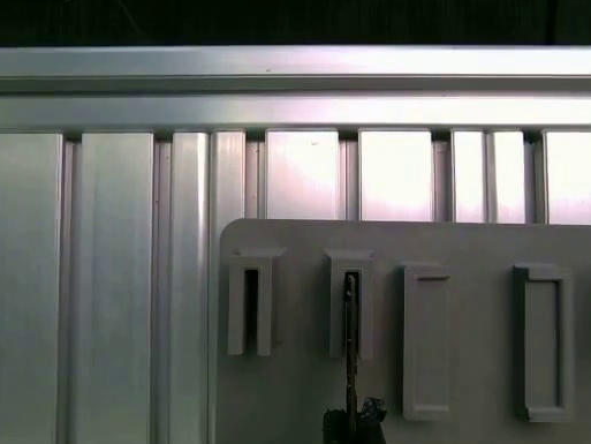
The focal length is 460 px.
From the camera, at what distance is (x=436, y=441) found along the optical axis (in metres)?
0.180

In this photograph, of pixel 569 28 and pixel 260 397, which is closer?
pixel 260 397

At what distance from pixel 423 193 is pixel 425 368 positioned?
70 mm

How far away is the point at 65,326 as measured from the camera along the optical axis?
7.60 inches

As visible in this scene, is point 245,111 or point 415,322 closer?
point 415,322

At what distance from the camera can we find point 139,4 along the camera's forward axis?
1027 mm

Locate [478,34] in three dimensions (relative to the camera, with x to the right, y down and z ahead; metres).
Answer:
(0.409, -0.420, 0.999)

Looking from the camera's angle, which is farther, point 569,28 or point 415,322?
point 569,28

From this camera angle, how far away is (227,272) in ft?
0.611

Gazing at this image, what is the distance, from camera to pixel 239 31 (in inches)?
40.02

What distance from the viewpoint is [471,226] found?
0.182 m

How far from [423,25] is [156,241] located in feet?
3.236

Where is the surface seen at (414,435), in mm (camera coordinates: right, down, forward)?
(48, 86, 181)

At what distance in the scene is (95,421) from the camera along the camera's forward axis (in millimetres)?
191

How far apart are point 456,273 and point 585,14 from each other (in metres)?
1.129

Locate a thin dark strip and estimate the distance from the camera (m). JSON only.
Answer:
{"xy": [350, 340], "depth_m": 0.162}

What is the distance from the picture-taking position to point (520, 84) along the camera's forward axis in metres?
0.191

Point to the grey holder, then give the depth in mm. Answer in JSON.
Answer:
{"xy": [474, 243], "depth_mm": 182}

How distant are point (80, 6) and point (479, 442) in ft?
3.831
